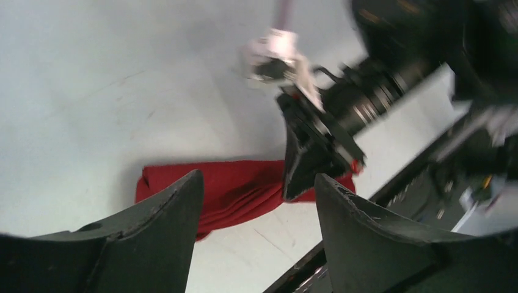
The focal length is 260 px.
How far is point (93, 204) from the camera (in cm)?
27.6
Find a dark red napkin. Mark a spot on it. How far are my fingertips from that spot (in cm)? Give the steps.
Where the fingertips would meet: at (257, 179), depth ≈ 14.9 cm
Dark red napkin: at (243, 182), depth ≈ 31.8 cm
Forward = object depth - fingertip depth = 31.8 - 14.9 = 16.9 cm
Right of the fingertips ≈ -1.9 cm
Down from the fingertips ≈ 2.5 cm
Straight-line distance = √(forward² + right² + down²) = √(16.9² + (-1.9)² + 2.5²) = 17.2 cm
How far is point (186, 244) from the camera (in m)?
0.121
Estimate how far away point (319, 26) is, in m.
0.420
